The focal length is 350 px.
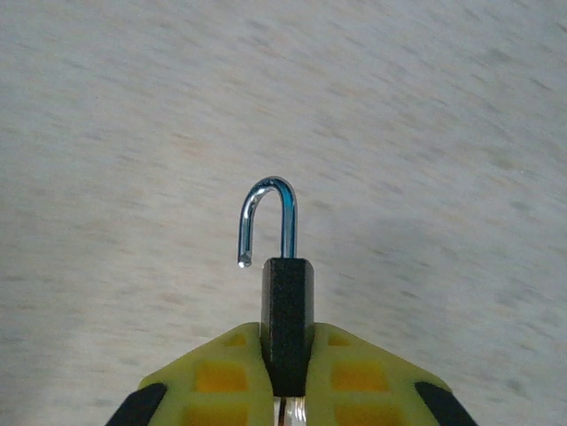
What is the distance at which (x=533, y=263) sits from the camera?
13.0cm

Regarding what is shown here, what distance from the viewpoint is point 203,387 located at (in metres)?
0.068

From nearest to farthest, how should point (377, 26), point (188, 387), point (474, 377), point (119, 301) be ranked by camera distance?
1. point (188, 387)
2. point (474, 377)
3. point (377, 26)
4. point (119, 301)

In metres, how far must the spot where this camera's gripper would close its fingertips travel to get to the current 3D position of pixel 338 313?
0.060

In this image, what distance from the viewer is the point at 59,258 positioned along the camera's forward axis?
193 millimetres

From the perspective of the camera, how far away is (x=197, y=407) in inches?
2.29

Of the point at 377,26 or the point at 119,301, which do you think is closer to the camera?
the point at 377,26

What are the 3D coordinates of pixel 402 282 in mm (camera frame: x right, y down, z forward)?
(49, 27, 143)

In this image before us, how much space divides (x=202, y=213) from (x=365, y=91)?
0.311 feet

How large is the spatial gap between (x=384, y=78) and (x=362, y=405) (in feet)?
0.442

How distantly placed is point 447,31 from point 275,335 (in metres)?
0.144

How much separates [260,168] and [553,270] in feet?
0.411

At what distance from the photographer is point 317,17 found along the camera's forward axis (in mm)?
162

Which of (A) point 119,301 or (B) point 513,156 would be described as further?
(A) point 119,301

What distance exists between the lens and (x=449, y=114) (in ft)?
0.469

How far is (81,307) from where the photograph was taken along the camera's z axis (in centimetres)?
18.6

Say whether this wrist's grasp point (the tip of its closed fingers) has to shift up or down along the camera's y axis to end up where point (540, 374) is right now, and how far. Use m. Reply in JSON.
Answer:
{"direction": "down", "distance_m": 0.024}

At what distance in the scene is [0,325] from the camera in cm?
20.1

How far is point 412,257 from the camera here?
14.2 cm

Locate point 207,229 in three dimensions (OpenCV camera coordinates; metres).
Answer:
(-0.037, 0.006, 0.169)

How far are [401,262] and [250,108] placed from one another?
10.0 cm

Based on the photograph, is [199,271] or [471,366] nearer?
[471,366]

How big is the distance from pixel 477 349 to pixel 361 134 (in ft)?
0.323

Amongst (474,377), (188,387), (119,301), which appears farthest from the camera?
(119,301)

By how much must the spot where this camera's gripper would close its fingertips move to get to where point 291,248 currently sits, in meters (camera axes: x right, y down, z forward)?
(0.000, -0.026, 0.002)

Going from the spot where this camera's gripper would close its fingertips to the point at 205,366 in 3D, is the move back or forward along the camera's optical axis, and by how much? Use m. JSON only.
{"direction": "back", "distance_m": 0.022}

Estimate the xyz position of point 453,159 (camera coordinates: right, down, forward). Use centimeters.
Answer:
(6.9, -2.3, 14.1)
